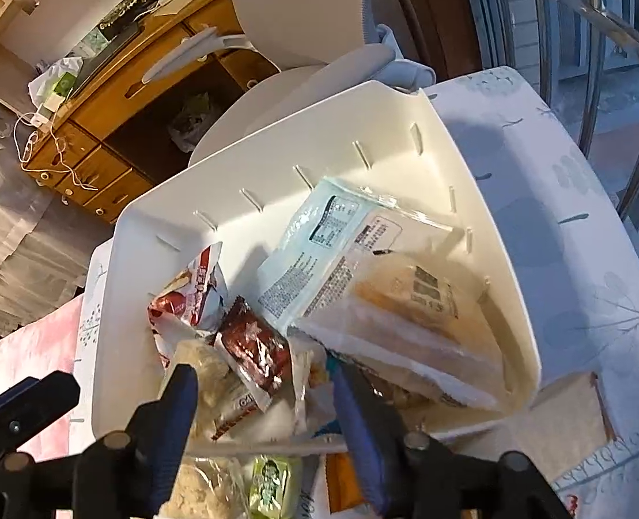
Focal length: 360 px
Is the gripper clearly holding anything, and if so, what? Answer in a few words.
Nothing clearly held
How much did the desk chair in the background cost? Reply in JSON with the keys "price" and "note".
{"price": null, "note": "The photo can't show what the chair cost."}
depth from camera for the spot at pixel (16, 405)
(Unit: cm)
9.2
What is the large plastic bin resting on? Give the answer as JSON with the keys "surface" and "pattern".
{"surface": "table covered with a pale cloth", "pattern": "leaves and plants"}
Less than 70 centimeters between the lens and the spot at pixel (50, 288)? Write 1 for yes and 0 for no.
0
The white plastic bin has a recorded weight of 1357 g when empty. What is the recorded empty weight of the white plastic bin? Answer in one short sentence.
Its recorded empty weight is 1357 g.
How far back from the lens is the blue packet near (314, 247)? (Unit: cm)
28.3
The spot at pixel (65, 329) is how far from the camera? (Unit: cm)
64.1
